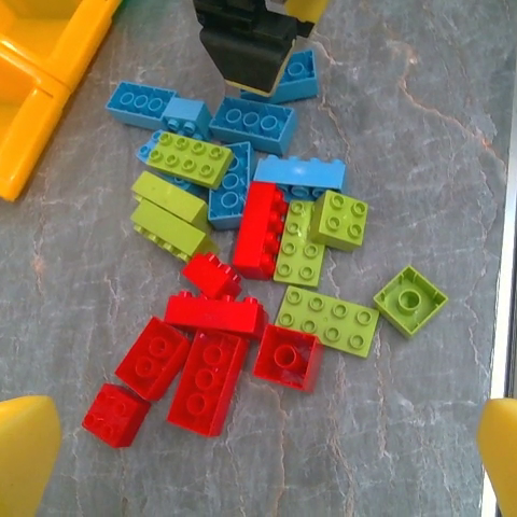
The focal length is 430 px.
**Question:** From which side should air be blown at the studs-up lime brick near (345,325) to move it away from the photo's middle, left or right?
**Answer:** left

**Question:** If the wrist camera were aimed at the studs-up lime brick near (345,325), which way should it pan to aim at the blue lego near (263,124), left or right?
**Answer:** left

**Question:** If you crop this photo a little at a time from the top edge, which of the blue lego near (263,124) or the studs-up lime brick near (345,325) gets cut off first?
**Answer:** the blue lego

